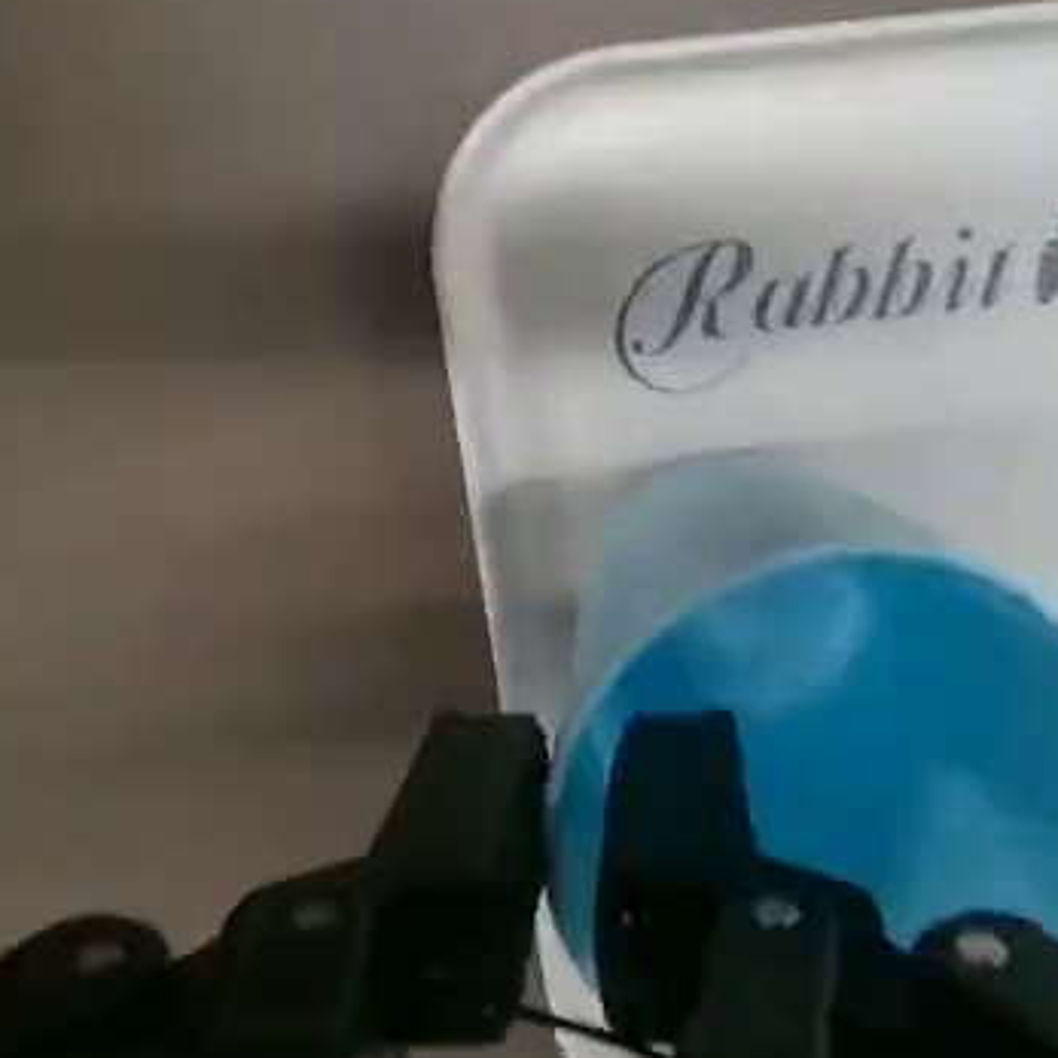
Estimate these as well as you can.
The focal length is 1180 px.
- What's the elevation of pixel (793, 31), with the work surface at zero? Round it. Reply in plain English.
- Its height is 0 centimetres.
